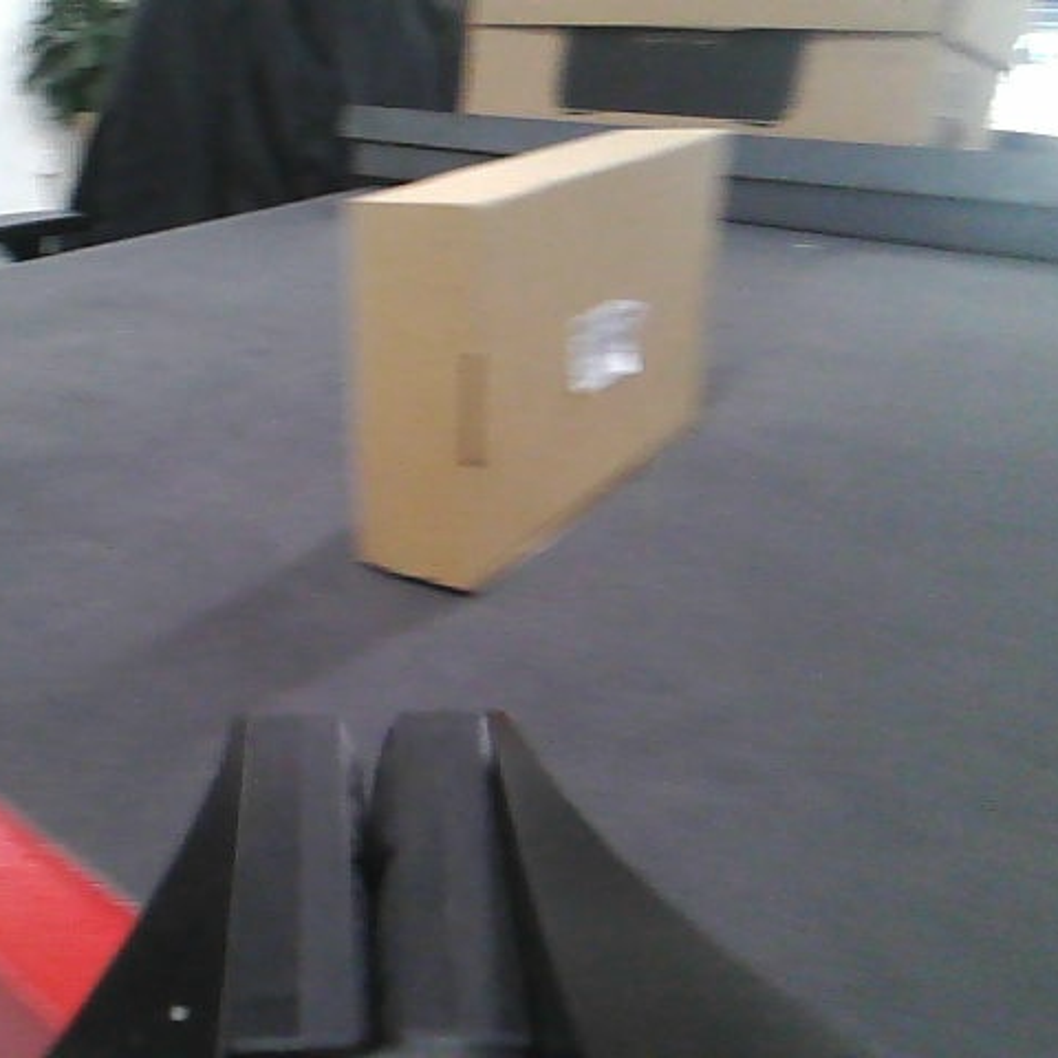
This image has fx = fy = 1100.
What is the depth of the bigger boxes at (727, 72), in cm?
107.5
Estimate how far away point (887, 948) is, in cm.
27.3
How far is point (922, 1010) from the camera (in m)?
0.257
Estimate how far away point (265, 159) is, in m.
1.561
